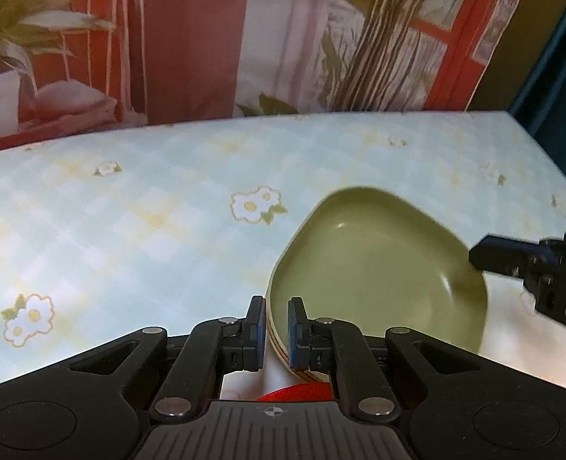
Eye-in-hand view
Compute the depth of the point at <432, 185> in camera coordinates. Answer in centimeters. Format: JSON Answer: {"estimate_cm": 34.4}
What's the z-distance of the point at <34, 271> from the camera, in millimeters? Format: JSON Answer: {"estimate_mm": 209}
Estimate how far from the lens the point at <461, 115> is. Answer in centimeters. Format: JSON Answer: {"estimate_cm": 47.6}
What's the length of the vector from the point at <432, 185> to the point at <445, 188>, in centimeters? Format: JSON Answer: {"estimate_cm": 1.6}
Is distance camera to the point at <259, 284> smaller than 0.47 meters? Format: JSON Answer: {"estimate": true}
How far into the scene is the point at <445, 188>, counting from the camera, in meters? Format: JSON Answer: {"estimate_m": 0.345}
